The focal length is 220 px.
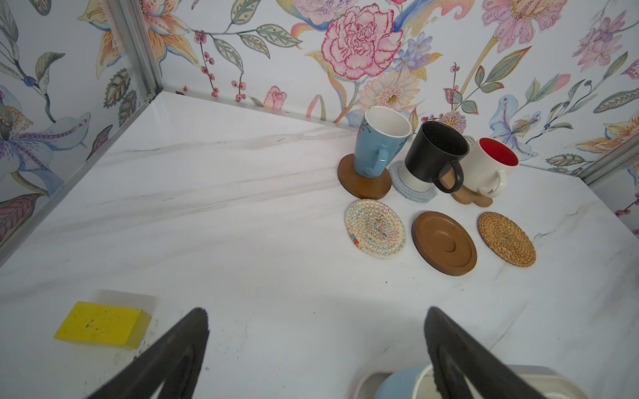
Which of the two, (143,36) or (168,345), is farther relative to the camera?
(143,36)

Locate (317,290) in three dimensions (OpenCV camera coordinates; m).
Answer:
(0.001, 0.119, 0.296)

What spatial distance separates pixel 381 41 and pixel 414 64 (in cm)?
9.0

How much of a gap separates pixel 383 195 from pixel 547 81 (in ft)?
1.542

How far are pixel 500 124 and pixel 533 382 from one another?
53.5cm

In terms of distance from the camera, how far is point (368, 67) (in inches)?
19.26

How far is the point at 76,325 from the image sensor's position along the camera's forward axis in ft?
0.674

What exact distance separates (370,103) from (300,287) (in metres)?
0.434

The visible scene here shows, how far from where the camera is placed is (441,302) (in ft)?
1.055

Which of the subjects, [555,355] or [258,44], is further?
[258,44]

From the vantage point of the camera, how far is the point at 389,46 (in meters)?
0.461

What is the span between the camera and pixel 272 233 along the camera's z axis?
0.333m

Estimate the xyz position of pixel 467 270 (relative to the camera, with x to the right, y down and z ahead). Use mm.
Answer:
(238, 112, 352)

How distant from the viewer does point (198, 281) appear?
0.274 meters

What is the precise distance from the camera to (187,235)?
30.5cm

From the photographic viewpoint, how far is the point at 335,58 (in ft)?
1.567
